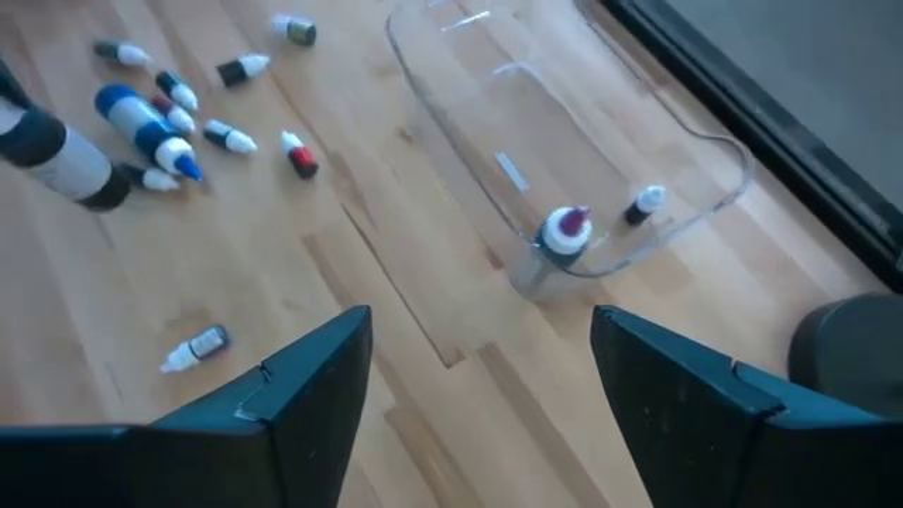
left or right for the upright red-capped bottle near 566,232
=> Right.
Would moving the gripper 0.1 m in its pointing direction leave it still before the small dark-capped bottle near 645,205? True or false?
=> True.
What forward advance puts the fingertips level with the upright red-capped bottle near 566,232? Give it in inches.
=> Around 7.0 in.
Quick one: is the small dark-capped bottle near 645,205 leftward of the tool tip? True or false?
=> False.
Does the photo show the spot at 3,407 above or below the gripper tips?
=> Below.
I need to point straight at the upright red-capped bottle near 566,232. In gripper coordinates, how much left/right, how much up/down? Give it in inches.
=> Right by 2.4 in; down by 1.3 in.
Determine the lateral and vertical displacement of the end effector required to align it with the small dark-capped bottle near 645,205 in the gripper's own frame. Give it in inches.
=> Right by 5.9 in; down by 1.6 in.
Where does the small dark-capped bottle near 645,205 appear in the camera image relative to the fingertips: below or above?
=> Above.
